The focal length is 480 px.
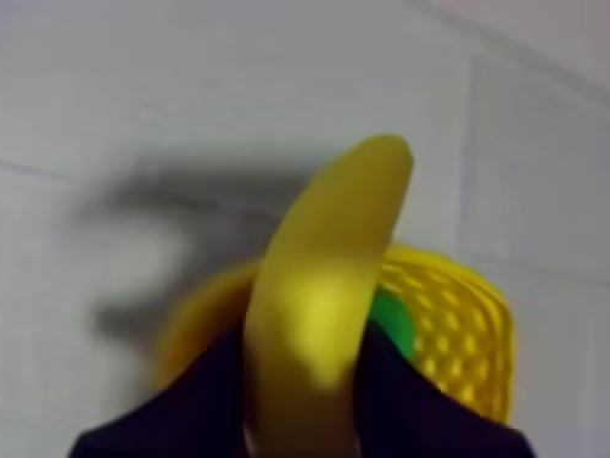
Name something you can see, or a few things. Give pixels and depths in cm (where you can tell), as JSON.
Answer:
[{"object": "banana", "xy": [323, 280]}, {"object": "green toy fruit", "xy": [391, 319]}, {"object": "yellow basket", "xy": [464, 348], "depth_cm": 26.0}, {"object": "grey-white cloth", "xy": [42, 109], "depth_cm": 27.8}]

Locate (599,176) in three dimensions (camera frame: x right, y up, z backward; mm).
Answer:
(280, 51, -386)

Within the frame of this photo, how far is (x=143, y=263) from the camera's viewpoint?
28.2 cm

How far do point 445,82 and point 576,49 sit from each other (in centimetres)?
15.4

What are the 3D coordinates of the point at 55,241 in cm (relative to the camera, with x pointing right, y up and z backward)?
(-15.8, -0.8, -27.0)

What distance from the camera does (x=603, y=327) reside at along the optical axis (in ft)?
1.195

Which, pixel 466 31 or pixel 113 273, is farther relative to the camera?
pixel 466 31

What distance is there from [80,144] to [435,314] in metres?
0.249

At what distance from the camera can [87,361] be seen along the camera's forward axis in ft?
0.869

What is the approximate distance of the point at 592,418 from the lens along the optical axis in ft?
1.147

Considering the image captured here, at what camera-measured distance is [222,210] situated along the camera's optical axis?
0.980ft

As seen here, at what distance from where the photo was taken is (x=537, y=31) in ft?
1.189

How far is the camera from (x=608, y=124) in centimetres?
40.0

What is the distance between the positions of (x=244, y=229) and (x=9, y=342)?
17.3cm

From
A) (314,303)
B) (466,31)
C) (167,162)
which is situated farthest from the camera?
(466,31)

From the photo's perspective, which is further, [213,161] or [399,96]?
[399,96]

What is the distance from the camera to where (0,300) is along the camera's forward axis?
256mm

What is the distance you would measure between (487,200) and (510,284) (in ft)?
0.224
